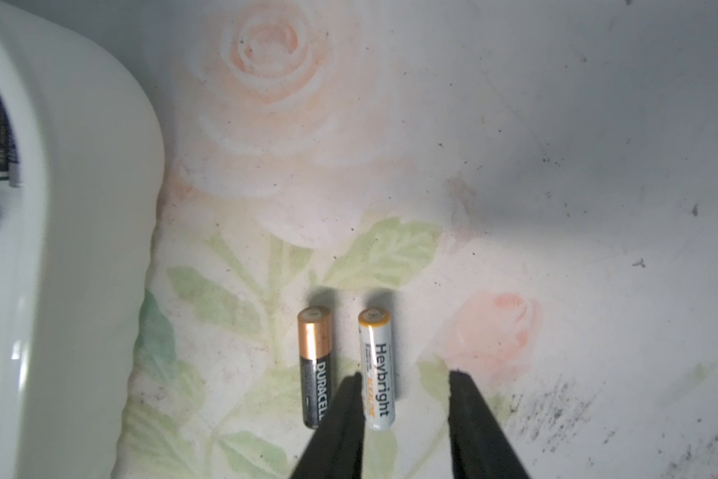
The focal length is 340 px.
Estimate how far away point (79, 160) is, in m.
0.089
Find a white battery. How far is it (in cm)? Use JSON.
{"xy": [374, 318], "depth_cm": 14.6}
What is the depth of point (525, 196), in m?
0.150
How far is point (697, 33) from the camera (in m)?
0.141
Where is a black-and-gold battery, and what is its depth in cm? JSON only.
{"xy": [313, 316], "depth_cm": 14.5}
